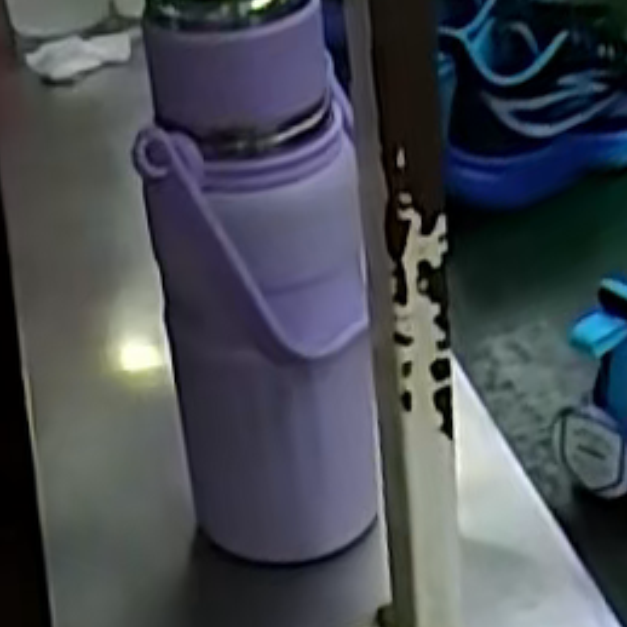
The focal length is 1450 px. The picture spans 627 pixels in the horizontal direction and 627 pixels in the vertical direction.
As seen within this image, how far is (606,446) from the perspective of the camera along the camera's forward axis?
699 mm

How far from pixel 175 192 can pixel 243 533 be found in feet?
0.560

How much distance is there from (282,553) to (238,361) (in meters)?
0.122

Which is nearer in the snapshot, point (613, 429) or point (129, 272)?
point (613, 429)

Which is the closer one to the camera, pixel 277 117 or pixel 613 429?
pixel 277 117

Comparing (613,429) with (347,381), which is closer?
(347,381)

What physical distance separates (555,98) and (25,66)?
19.35 inches

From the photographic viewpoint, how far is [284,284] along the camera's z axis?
1.942 feet

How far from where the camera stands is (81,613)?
712mm

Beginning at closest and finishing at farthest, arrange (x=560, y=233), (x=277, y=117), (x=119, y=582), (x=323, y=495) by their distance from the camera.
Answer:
(x=277, y=117)
(x=323, y=495)
(x=119, y=582)
(x=560, y=233)

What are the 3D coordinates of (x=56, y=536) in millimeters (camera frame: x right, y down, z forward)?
(-128, 111, 712)

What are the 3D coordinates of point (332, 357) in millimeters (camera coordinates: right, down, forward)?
(8, 18, 594)

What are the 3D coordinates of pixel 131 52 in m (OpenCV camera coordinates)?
(-0.156, -0.223, 1.268)

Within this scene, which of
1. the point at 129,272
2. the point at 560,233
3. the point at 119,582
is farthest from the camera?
the point at 560,233

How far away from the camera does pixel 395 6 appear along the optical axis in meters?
0.447

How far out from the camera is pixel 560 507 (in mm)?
742

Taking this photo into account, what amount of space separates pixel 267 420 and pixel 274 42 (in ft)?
0.509

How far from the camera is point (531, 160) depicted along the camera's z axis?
3.299 ft

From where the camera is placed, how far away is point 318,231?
596 mm

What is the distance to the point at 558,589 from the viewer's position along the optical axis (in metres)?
0.641

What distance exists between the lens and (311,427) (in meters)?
0.616

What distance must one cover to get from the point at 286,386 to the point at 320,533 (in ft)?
0.308

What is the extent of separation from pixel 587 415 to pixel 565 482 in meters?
0.051
